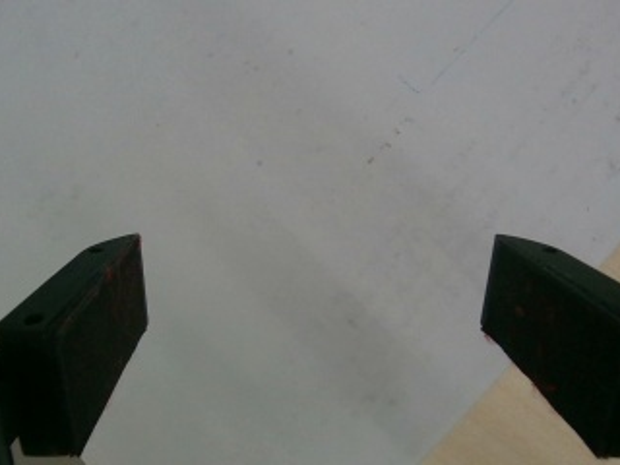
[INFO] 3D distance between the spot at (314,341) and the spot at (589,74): 9.3 inches
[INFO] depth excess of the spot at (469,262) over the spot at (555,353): 6.9 inches
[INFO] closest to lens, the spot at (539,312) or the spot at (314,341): The spot at (539,312)
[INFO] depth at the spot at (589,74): 10.7 inches
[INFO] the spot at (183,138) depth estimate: 10.6 inches
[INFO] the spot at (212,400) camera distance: 9.8 inches
